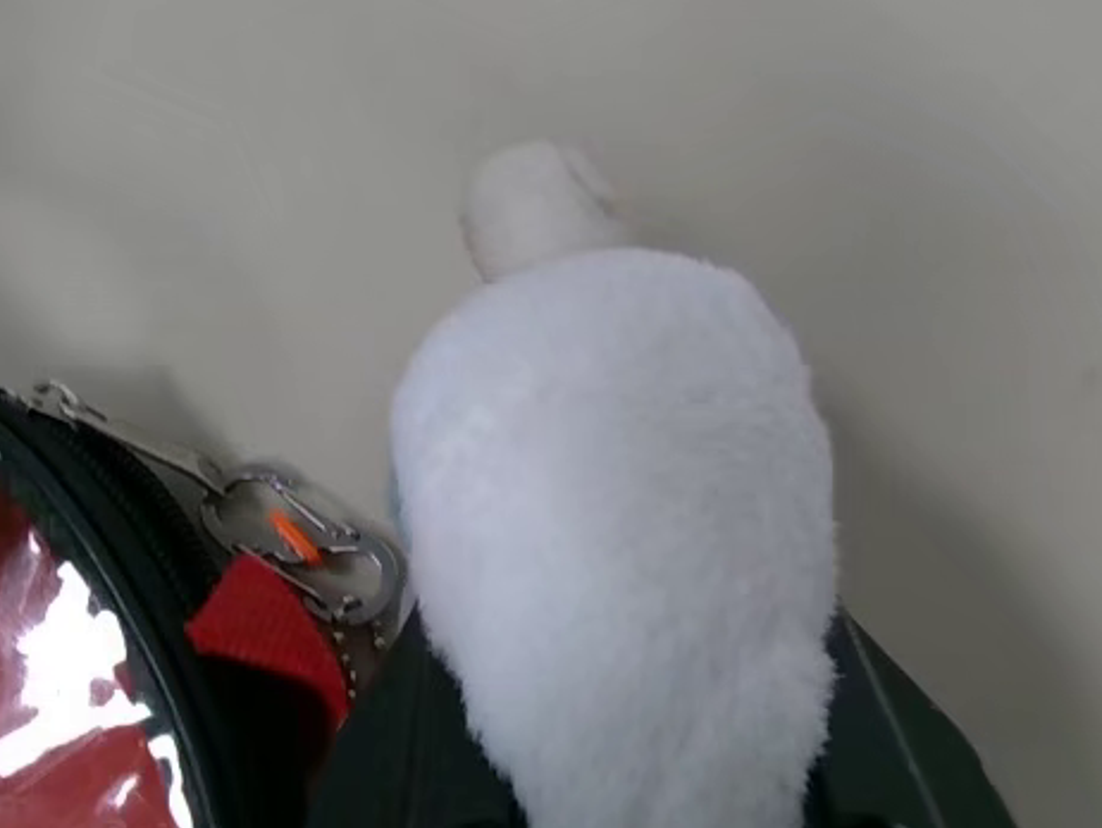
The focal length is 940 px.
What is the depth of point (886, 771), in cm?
6.1
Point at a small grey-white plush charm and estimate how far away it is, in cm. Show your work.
Location: (614, 445)
Opposite edges: (421, 604), (834, 585)
Apparent span = √((834 - 421)² + (604 - 585)²) = 413 px
Real span ≈ 3.0 cm
Distance = focal length · real span / apparent span = 940 · 3.0 / 413 = 6.8 cm
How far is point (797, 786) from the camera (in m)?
0.061
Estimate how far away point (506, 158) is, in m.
0.103
